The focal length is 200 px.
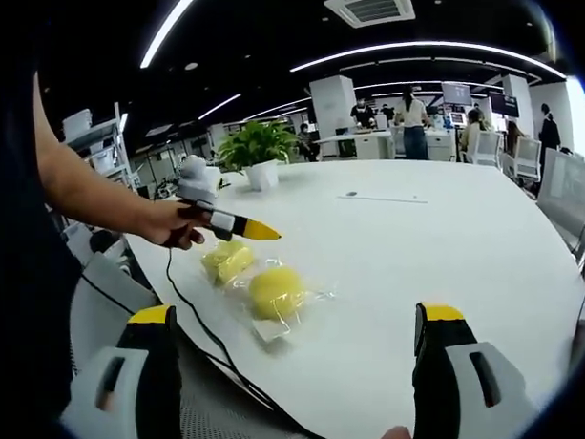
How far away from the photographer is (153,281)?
395mm

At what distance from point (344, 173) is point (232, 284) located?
33.14 inches

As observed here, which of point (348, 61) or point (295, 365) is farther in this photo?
point (348, 61)

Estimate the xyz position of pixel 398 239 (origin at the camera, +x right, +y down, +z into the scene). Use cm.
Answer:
(21.9, 4.0, 37.5)

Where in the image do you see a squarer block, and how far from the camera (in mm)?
(227, 261), 372 mm

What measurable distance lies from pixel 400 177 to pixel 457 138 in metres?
2.625

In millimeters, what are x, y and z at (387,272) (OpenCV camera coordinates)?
(156, 87, 296)

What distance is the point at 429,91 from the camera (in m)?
4.300

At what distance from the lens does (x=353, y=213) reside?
0.540 metres

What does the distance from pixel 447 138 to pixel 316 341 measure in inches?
127.67

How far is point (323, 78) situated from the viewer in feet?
14.481

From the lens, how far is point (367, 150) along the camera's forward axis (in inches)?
116.43

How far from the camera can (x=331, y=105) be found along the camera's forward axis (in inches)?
183.14

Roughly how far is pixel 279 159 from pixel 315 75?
197.46 inches

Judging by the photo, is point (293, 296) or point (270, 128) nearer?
point (293, 296)

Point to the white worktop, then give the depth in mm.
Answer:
[448,252], 291 mm

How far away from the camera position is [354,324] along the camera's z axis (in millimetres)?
223

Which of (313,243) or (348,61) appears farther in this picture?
(348,61)

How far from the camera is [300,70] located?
351.8 centimetres

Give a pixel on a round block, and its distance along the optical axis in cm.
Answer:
(276, 291), 26.9 cm
